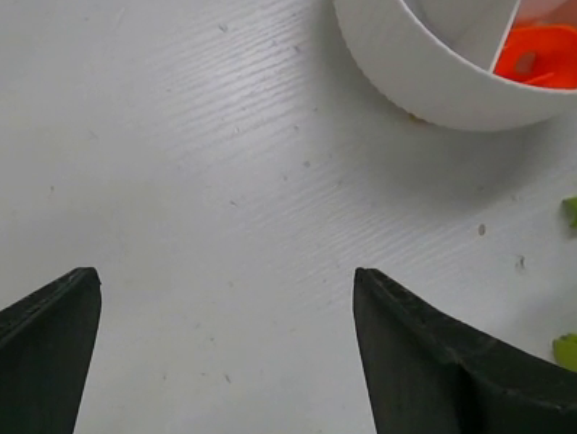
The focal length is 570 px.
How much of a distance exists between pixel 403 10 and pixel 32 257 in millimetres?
207

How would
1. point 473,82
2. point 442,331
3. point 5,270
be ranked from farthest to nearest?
point 5,270 → point 473,82 → point 442,331

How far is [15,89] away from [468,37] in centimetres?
22.3

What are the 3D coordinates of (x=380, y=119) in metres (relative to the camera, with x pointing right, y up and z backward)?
(0.048, 0.051, -0.305)

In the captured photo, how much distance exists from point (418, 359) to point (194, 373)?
208 mm

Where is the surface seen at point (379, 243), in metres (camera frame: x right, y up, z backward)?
(0.047, -0.014, -0.300)

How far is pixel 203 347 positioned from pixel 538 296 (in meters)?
0.178

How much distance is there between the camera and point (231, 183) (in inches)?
11.52

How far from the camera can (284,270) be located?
293mm

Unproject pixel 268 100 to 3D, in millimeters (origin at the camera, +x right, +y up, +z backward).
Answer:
(-11, 61, -299)

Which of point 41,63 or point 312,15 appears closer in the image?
point 41,63

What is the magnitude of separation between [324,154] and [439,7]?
3.49 inches

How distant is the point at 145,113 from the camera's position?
290mm

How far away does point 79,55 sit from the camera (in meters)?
0.288

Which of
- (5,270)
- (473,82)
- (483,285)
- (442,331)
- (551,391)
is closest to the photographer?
(551,391)

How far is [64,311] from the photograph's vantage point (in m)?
0.117

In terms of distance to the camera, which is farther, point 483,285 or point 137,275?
point 483,285

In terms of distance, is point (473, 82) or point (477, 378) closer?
point (477, 378)

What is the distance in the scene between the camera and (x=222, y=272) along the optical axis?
28.8 centimetres

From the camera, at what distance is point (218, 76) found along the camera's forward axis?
0.296m

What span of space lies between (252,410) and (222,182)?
11.6 cm

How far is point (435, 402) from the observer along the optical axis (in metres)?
0.087

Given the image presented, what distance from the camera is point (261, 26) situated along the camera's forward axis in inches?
11.87
